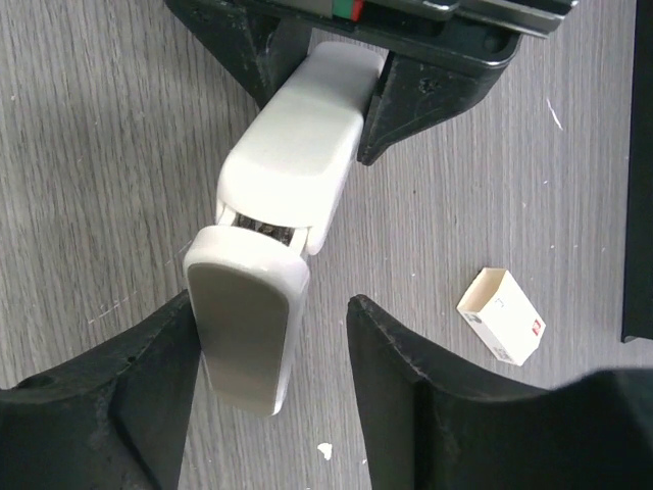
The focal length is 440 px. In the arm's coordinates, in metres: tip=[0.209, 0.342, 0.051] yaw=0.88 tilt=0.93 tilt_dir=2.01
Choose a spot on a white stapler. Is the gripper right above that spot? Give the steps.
White stapler: at (289, 162)
Spot straight below the gripper: (230, 290)
Error right in the picture ≈ -0.015 m (measured in the arm's xy plane; from this camera angle, the point appears right of the landing spot)
Error up in the picture ≈ 0.042 m
Picture right, in the arm's axes = (cos(yaw), sin(yaw)) = (cos(0.88), sin(0.88)) = (0.637, 0.771)
Picture up, in the arm's axes = (-sin(yaw), cos(yaw)) = (-0.771, 0.637)
Move = error right · picture right + error up · picture up = -0.015 · (0.637, 0.771) + 0.042 · (-0.771, 0.637) = (-0.042, 0.015) m
Target = tip + move = (0.209, 0.342) + (-0.042, 0.015) = (0.167, 0.357) m
Length of the move = √((-0.042)² + 0.015²) = 0.045 m
Lined up (within 0.02 m)? 0.045 ≥ 0.02, so no
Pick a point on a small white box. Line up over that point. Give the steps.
Small white box: at (496, 308)
Spot straight below the gripper: (230, 290)
Error right in the picture ≈ 0.145 m
Error up in the picture ≈ -0.019 m
Picture right, in the arm's axes = (cos(yaw), sin(yaw)) = (cos(0.88), sin(0.88)) = (0.637, 0.771)
Picture up, in the arm's axes = (-sin(yaw), cos(yaw)) = (-0.771, 0.637)
Move = error right · picture right + error up · picture up = 0.145 · (0.637, 0.771) + (-0.019) · (-0.771, 0.637) = (0.107, 0.100) m
Target = tip + move = (0.209, 0.342) + (0.107, 0.100) = (0.316, 0.442) m
Length of the move = √(0.107² + 0.100²) = 0.146 m
Already lined up (within 0.02 m)? 0.146 ≥ 0.02, so no
